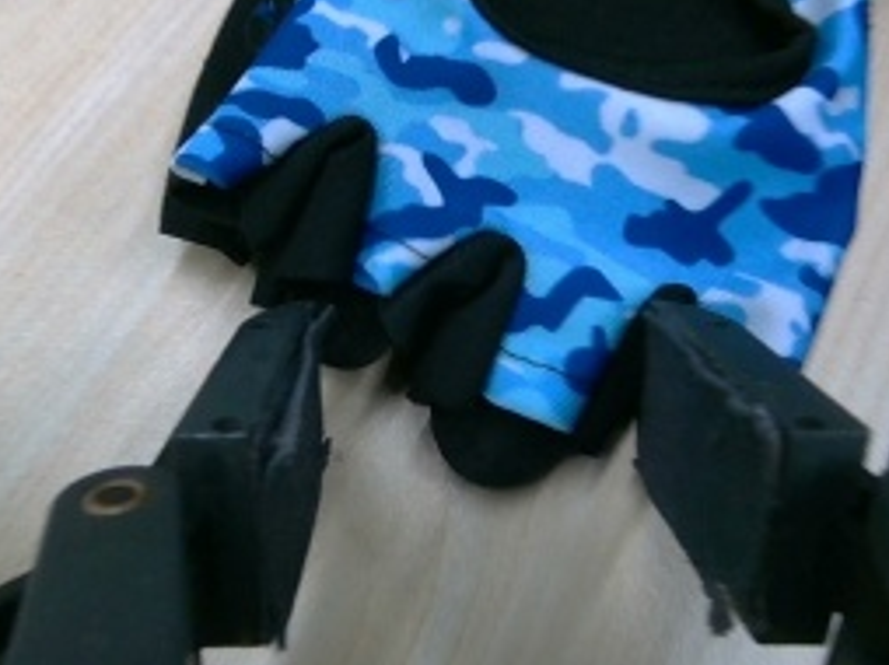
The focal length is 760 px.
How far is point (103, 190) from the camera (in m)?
0.13
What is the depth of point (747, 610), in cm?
7.3
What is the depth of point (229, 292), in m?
0.12
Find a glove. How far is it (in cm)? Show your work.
Pixel: (533, 131)
Edges: (173, 185), (855, 185)
Span in pixels = 855 − 173 = 682 px
Physical span ≈ 9.7 cm
Depth = focal length × physical span ÷ span in pixels = 760 × 9.7 ÷ 682 = 10.8 cm
